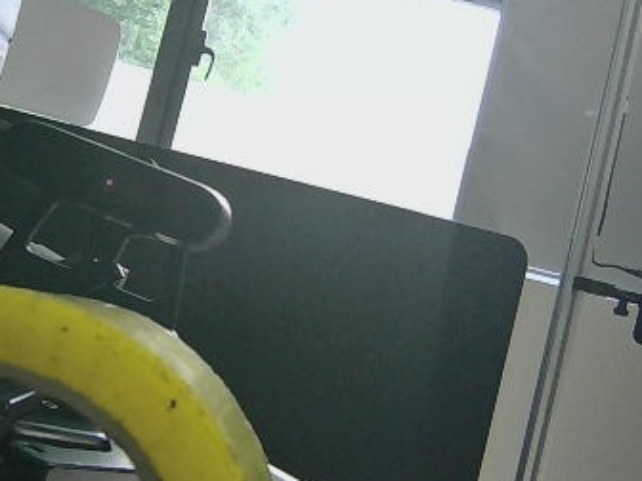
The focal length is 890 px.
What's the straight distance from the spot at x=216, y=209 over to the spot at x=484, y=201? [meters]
2.266 meters

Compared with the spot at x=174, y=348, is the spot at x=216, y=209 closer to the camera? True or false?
false

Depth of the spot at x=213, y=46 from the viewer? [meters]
2.714 meters

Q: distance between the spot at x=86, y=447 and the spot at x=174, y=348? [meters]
0.085 meters

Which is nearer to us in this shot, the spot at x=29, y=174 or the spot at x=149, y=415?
the spot at x=149, y=415

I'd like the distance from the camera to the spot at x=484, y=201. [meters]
2.534 meters

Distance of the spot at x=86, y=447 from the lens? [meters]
0.240 meters

